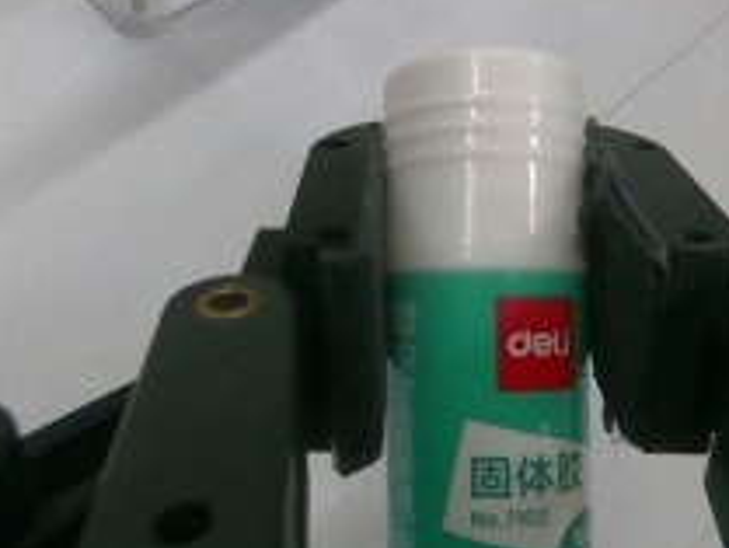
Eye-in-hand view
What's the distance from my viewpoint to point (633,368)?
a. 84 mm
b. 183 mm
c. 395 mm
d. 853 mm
a
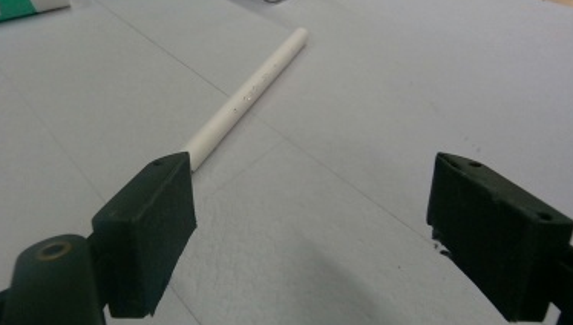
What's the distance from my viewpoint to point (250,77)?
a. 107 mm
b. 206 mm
b
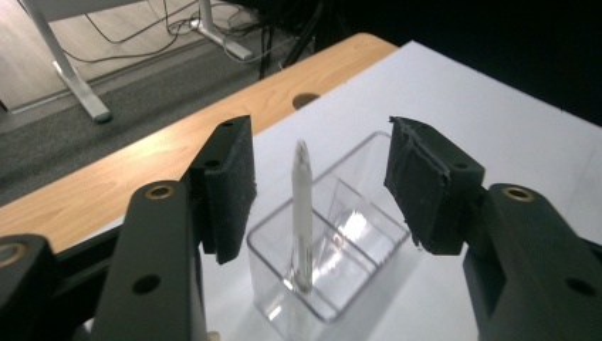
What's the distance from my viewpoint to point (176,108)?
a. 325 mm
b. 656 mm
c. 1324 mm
c
